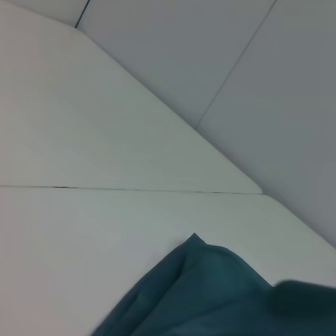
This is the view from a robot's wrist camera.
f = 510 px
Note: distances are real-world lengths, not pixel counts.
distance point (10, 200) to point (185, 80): 25 inches
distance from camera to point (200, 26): 38 inches
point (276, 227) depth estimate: 29 inches
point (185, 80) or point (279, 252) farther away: Point (185, 80)
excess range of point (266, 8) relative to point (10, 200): 19 inches
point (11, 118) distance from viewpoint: 22 inches
